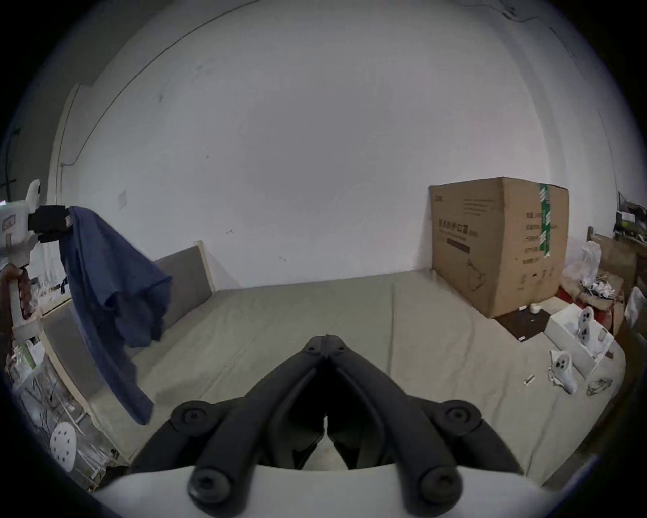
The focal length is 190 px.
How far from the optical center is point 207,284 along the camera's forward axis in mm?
1185

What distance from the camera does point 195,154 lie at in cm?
101.9

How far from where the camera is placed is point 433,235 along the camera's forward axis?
1026 mm

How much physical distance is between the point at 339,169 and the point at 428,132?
60.5 centimetres

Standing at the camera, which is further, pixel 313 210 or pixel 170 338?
pixel 313 210

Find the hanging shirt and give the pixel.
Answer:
(109, 279)

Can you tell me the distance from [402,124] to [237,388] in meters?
1.418

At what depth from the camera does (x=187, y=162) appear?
3.407 ft

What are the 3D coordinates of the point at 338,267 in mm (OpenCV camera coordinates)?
(89, 50, 1153)

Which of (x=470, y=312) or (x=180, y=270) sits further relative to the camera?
(x=180, y=270)

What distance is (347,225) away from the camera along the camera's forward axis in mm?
1077

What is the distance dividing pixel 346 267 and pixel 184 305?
3.370ft

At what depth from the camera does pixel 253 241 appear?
1.158m

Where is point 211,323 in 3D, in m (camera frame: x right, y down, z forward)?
(-0.546, 0.316, 0.800)

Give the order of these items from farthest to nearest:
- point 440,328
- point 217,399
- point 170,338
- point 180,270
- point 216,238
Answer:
1. point 216,238
2. point 180,270
3. point 170,338
4. point 440,328
5. point 217,399

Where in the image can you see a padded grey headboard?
(186, 277)

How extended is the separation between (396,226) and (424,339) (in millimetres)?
702

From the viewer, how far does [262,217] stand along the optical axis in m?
1.110

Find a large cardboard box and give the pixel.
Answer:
(497, 242)

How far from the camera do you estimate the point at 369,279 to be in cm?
106.2
